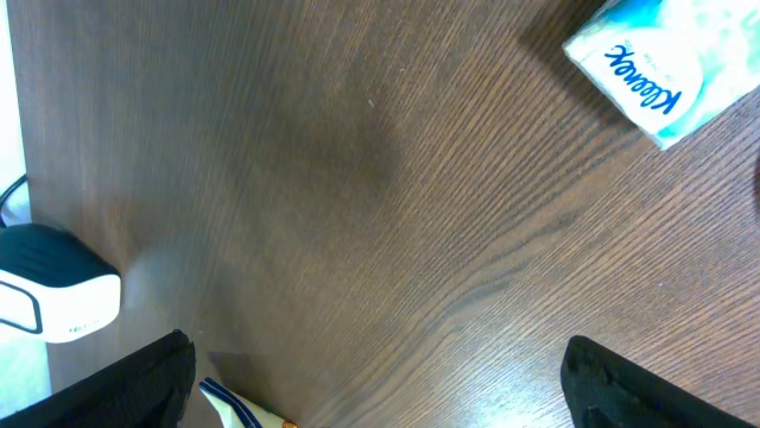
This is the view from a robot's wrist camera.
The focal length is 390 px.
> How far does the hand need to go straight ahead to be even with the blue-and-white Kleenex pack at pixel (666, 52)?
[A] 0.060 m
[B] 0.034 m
A
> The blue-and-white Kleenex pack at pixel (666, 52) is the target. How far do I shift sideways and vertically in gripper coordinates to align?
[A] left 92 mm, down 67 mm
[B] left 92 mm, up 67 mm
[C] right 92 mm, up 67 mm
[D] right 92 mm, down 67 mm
C
